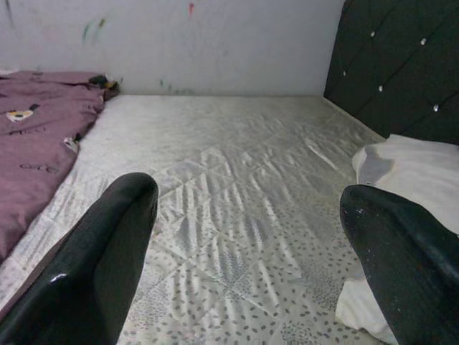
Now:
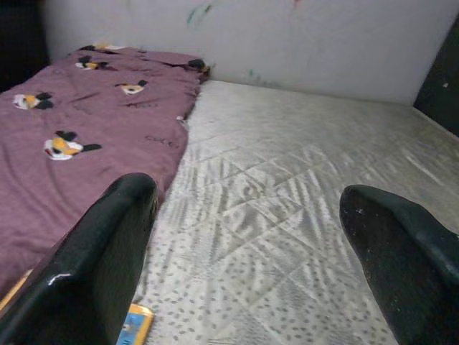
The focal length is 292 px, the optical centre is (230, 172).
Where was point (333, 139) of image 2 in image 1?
[236, 138]
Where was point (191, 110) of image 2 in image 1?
[87, 129]
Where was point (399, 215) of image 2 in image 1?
on the gripper
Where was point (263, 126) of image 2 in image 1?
[164, 135]
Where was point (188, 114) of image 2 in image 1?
[84, 134]
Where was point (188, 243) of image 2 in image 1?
hidden
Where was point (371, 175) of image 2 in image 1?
[266, 170]
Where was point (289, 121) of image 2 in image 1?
[194, 127]
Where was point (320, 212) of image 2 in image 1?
[202, 217]
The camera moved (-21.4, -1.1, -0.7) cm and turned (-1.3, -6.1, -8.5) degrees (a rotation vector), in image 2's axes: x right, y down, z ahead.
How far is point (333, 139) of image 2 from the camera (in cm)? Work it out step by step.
Same point in image 1: (236, 138)
Lens distortion: small
Without the rotation = (236, 138) rotated by (1.3, 6.1, 8.5) degrees = (273, 135)
Shift in x = 273 - 333 = -60 px
Pixels from centre = 273 - 230 = 43 px
Depth = (focal length × move right - pixels from centre × move ahead) / shift = (292 × (-21.4) - 43 × (-0.7)) / (-60) = (-6248.8 - (-30.1)) / (-60) = -6218.7 / (-60) = 103.6 cm
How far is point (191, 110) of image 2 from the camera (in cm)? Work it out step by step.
Same point in image 1: (87, 129)
Lens distortion: small
Without the rotation = (87, 129) rotated by (1.3, 6.1, 8.5) degrees = (131, 107)
Shift in x = 131 - 191 = -60 px
Pixels from centre = 131 - 230 = -99 px
Depth = (focal length × move right - pixels from centre × move ahead) / shift = (292 × (-21.4) - (-99) × (-0.7)) / (-60) = (-6248.8 - 69.3) / (-60) = -6318.1 / (-60) = 105.3 cm
